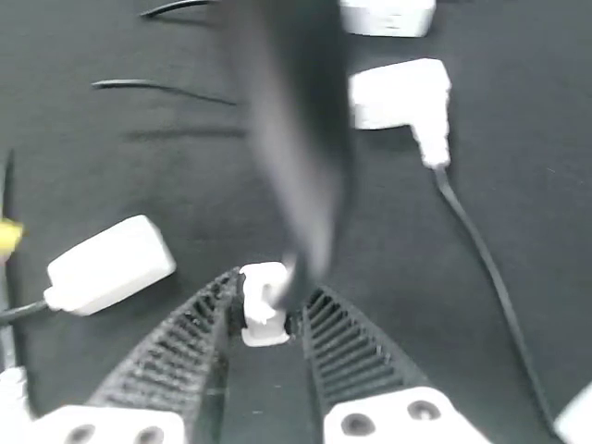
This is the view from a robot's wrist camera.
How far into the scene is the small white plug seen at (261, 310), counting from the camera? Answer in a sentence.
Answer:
Along the camera's viewing axis, the small white plug seen at (261, 310) is 11.8 cm out.
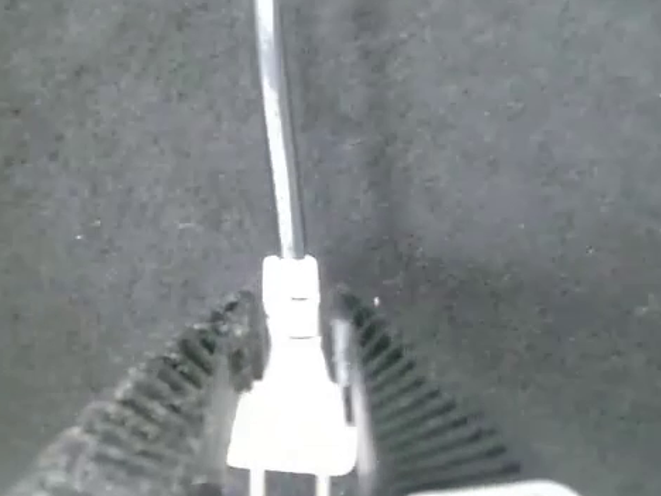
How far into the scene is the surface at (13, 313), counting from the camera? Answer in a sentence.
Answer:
Along the camera's viewing axis, the surface at (13, 313) is 15.3 cm out.
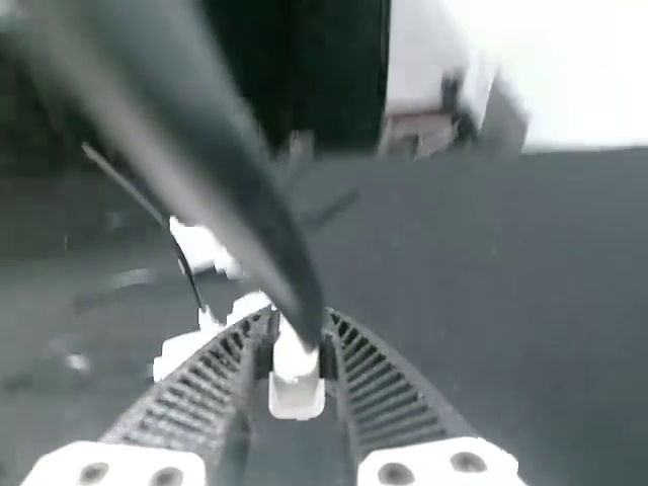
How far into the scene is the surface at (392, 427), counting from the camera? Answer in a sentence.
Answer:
Along the camera's viewing axis, the surface at (392, 427) is 8.3 cm out.
